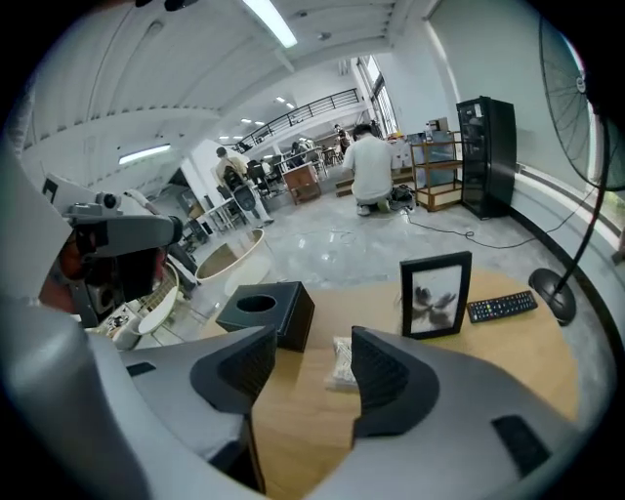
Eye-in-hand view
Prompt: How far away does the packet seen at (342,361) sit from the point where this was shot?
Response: Approx. 24.5 centimeters.

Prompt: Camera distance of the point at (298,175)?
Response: Approx. 297.7 centimeters.

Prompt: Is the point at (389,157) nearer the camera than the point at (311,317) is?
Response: No.

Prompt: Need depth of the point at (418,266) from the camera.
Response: Approx. 19.8 centimeters.

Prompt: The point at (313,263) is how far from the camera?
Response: Approx. 134.3 centimeters.

